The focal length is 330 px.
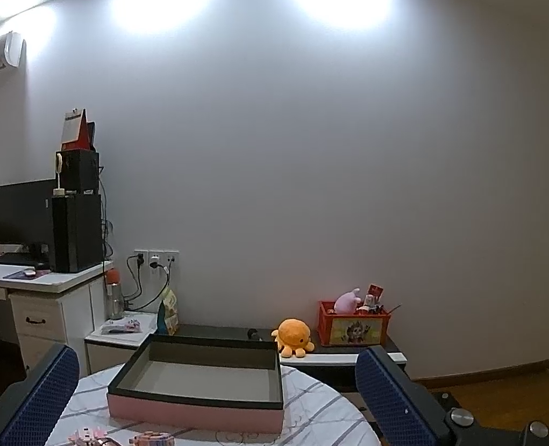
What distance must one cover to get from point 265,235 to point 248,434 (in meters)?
1.238

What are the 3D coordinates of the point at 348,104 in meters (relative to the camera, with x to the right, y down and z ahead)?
(0.398, -0.613, 1.621)

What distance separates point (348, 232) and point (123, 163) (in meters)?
1.218

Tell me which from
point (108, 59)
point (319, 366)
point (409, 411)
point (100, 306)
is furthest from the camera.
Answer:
point (108, 59)

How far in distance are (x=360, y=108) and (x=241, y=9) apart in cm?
84.7

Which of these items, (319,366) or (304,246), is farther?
(304,246)

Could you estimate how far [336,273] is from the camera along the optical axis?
1.652 metres

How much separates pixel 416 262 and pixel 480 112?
1011 mm

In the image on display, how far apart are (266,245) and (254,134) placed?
556 millimetres

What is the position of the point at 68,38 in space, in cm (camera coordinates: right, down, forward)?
(-121.7, -122.1, 156.1)

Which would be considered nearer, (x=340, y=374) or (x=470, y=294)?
(x=340, y=374)

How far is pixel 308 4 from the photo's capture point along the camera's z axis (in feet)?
5.223

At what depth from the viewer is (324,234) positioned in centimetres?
164.1

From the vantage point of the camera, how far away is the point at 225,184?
161.9cm

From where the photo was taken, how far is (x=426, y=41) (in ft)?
5.307

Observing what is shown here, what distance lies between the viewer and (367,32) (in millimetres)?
1608

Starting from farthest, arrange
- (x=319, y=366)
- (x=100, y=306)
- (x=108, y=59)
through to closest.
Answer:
(x=108, y=59)
(x=100, y=306)
(x=319, y=366)

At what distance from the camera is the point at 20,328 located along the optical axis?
108.4 centimetres

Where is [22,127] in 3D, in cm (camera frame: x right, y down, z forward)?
(-153.1, -66.0, 157.8)

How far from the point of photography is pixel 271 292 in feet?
5.403

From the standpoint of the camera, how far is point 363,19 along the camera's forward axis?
1.603m

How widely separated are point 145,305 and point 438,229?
163.7cm

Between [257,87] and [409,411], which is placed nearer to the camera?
[409,411]
